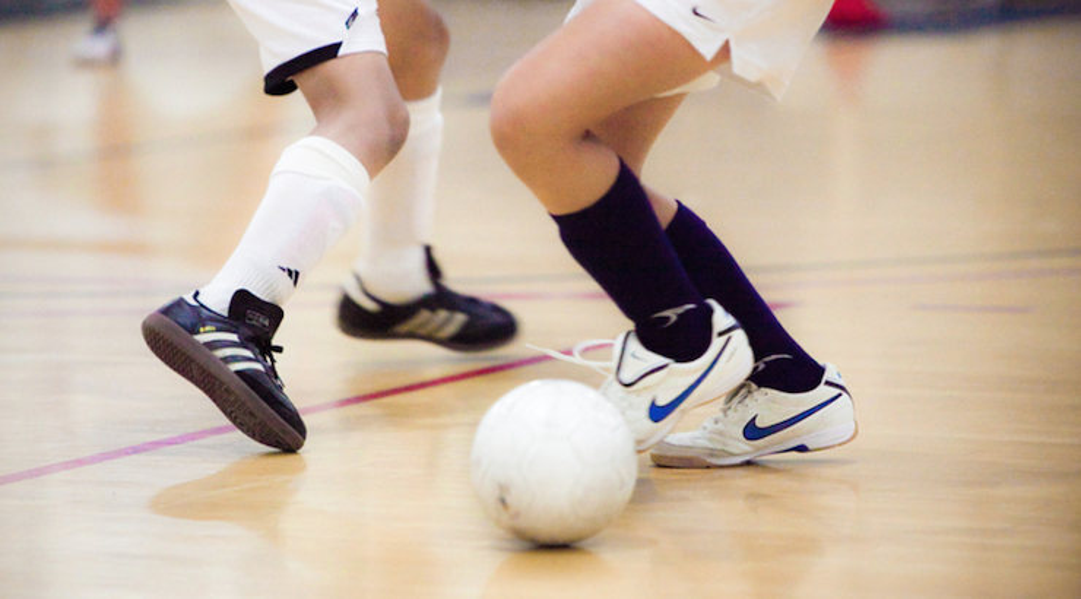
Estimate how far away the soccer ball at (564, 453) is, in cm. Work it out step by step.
Opposite edges: (470, 462), (638, 462)
Physical size parallel to the image plane ≈ 24.2 cm
Size in the image = 638 − 470 = 168 px
Focal length ≈ 6590 px
Distance from the camera = focal length × physical size / size in the image = 6590 × 24.2 / 168 = 949.3 cm
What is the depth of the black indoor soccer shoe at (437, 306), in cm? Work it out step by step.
Opposite edges: (338, 302), (518, 324)
Physical size parallel to the image plane ≈ 29.6 cm
Size in the image = √((518 − 338)² + (324 − 302)²) = 181 px
Distance from the camera = focal length × physical size / size in the image = 6590 × 29.6 / 181 = 1077.7 cm
